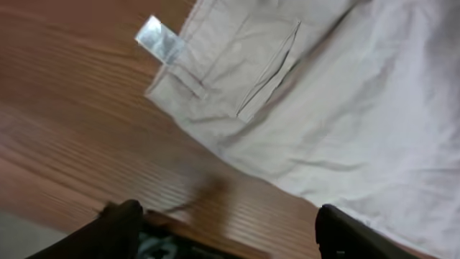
What is the maximum extent of the tag?
(a) 1.1 inches
(b) 2.1 inches
Answer: b
With the gripper opened to 0.9 inches, will the tag fit between the fingers?
(a) Yes
(b) No
Answer: b
